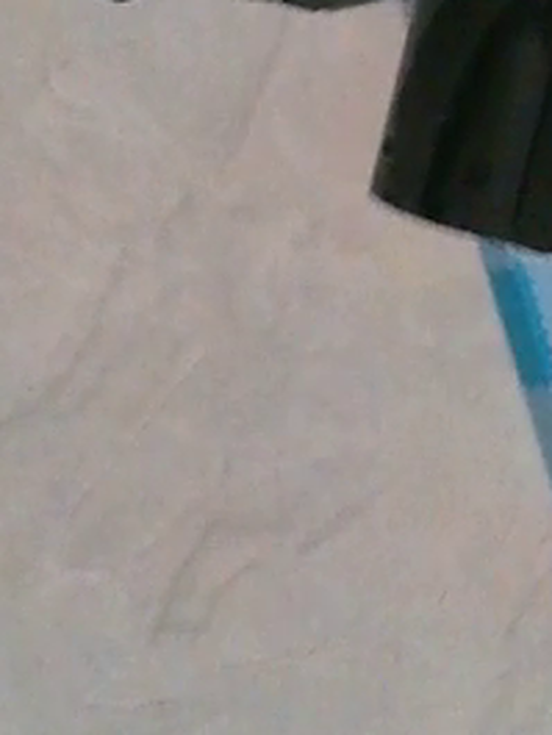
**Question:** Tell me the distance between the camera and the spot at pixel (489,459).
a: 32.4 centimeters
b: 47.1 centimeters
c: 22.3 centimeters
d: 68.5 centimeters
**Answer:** d

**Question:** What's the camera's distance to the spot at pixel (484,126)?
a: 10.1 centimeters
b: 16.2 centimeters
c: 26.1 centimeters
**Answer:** c

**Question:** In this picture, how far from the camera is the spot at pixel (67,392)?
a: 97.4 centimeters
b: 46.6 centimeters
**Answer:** b

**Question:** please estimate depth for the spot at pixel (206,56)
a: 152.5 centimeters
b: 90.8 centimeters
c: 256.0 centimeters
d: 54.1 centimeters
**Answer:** d

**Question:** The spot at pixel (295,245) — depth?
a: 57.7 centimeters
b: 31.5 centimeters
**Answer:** a

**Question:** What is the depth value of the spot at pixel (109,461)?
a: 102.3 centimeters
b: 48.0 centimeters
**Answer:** b

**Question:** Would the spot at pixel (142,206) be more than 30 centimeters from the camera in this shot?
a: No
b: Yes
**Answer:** b

